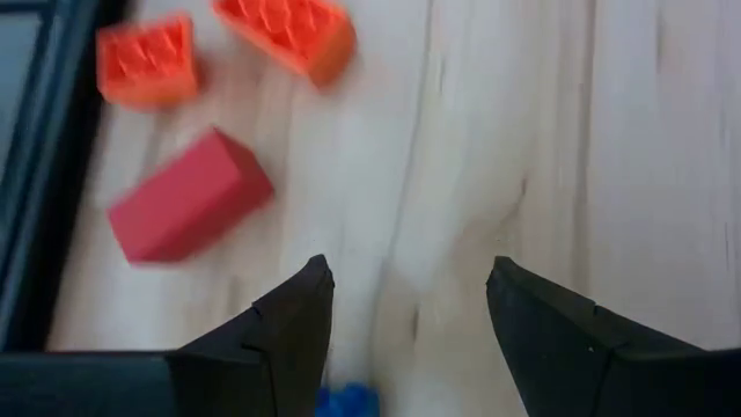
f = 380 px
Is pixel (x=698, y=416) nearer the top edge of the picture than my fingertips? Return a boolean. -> false
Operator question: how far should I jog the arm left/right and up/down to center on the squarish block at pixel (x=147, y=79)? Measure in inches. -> 4.7 inches left, 2.1 inches up
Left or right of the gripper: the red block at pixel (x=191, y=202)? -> left
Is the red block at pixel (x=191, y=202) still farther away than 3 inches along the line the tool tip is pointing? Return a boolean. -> false
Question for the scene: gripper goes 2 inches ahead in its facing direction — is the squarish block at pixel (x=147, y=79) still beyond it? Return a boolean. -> true
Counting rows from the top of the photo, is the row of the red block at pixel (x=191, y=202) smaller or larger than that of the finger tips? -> smaller
